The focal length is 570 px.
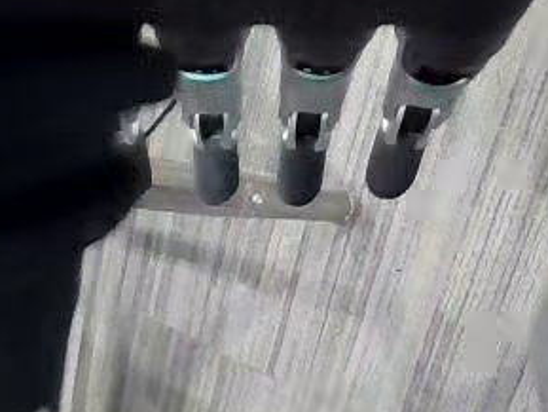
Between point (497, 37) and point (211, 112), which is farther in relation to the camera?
point (211, 112)

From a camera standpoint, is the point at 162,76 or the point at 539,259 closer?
the point at 162,76

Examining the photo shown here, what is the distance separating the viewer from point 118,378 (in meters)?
0.774

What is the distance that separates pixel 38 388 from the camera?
2.55 inches

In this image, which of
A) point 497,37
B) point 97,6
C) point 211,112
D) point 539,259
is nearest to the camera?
point 97,6

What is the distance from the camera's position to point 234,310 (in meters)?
0.705

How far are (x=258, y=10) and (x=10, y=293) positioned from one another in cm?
4.6

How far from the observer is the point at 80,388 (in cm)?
80.2

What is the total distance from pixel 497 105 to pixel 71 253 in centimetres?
59.2

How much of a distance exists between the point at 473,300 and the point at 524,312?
0.046 m

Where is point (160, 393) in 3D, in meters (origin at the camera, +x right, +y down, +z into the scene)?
(-0.154, 0.254, 0.744)

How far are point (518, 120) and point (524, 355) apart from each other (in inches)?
8.79

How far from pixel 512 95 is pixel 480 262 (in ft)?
0.520

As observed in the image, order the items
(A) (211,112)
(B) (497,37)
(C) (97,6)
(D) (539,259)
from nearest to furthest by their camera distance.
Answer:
(C) (97,6) < (B) (497,37) < (A) (211,112) < (D) (539,259)

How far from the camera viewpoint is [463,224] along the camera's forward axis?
60.1 cm

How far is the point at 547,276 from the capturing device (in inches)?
22.32

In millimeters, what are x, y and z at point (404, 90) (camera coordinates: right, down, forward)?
(29, -25, 140)

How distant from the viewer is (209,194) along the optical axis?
0.584 feet

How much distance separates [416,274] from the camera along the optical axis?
617 millimetres

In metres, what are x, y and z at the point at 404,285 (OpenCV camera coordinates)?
(0.137, 0.085, 0.621)

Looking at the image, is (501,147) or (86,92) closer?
(86,92)

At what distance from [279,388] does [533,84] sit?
40.7cm

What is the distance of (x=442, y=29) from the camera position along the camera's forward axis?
94 millimetres
